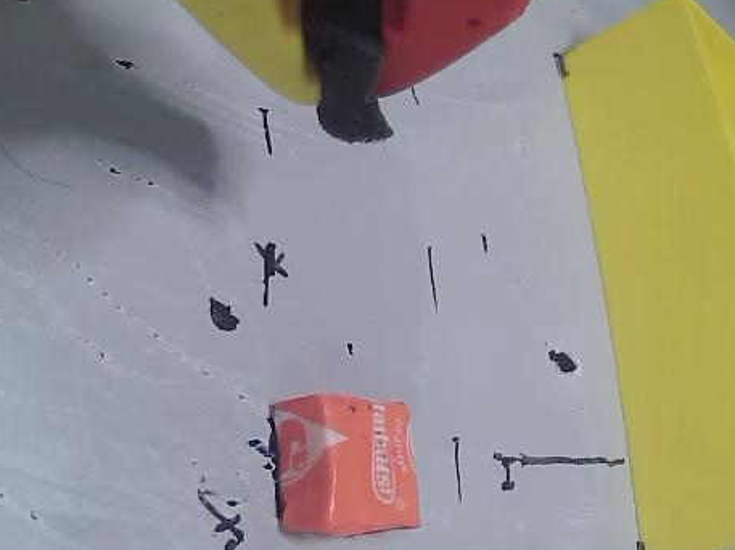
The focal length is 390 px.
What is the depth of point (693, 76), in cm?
26.6
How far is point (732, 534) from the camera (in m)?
0.227
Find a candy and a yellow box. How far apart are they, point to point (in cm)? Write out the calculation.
Candy: at (343, 463), depth ≈ 13.2 cm
Yellow box: at (695, 306), depth ≈ 25.0 cm
Gap across the image ≈ 21.2 cm
Depth gap = 25.0 - 13.2 = 11.8 cm
Straight-line distance = √(gap across the image² + depth gap²) = √(21.2² + 11.8²) = 24.3 cm
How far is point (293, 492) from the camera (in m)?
0.135
